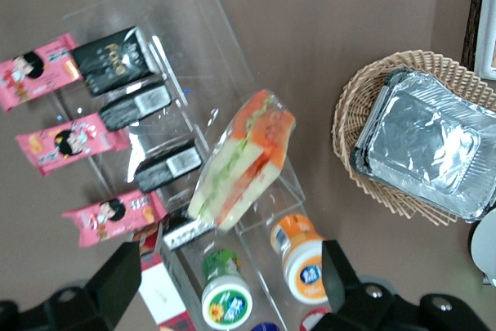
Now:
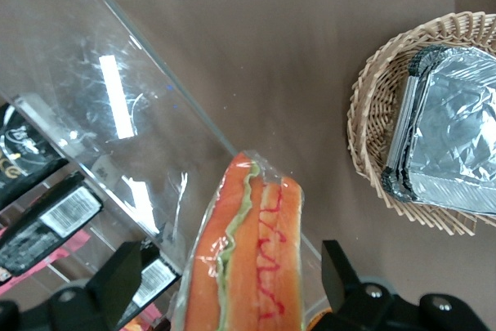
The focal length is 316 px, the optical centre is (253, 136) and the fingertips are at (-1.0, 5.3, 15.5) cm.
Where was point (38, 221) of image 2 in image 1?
[133, 99]
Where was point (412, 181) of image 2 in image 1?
[370, 160]
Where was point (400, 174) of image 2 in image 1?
[363, 152]
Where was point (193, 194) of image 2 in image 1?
[221, 118]
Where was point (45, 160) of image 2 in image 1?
[139, 69]
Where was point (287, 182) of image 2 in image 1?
[287, 113]
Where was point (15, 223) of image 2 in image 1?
[117, 98]
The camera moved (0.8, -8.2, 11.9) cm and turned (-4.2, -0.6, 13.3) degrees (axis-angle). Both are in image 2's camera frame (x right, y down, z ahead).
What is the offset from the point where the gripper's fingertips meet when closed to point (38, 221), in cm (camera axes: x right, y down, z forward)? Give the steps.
Same point in image 1: (133, 99)
Lens distortion: small
Without the rotation = (133, 99) rotated by (4.2, 0.6, -13.3) degrees = (128, 104)
Parallax in y = 104 - 221 = -117 px
Pixels from centre = 104 - 136 = -32 px
Depth = (focal length × move down - pixels from centre × move ahead) / parallax = (316 × (-8.2) - (-32) × 11.9) / (-117) = (-2591.2 - (-380.8)) / (-117) = -2210.4 / (-117) = 18.9 cm
Right of the camera ≈ -13.0 cm
Down from the camera ≈ 5.2 cm
From the fingertips = (right, down, depth) - fingertips = (-13.0, 5.2, 18.9) - (-1.0, 5.3, 15.5) = (-12.0, -0.1, 3.4) cm
Is that point where the fingertips would close? no
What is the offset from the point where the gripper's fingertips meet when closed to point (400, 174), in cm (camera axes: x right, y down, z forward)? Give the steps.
Same point in image 1: (363, 152)
Lens distortion: small
Without the rotation = (363, 152) rotated by (4.2, 0.6, -13.3) degrees = (365, 103)
Parallax in y = 103 - 174 = -71 px
Pixels from centre = 103 - 136 = -33 px
Depth = (focal length × move down - pixels from centre × move ahead) / parallax = (316 × (-8.2) - (-33) × 11.9) / (-71) = (-2591.2 - (-392.7)) / (-71) = -2198.5 / (-71) = 31.0 cm
Right of the camera = (x - centre x) × depth / focal length = (400 - 253) × 31.0 / 316 = 14.4 cm
Down from the camera = (y - centre y) × depth / focal length = (174 - 136) × 31.0 / 316 = 3.7 cm
From the fingertips = (right, down, depth) - fingertips = (14.4, 3.7, 31.0) - (-1.0, 5.3, 15.5) = (15.4, -1.6, 15.5) cm
Is that point where the fingertips would close? no
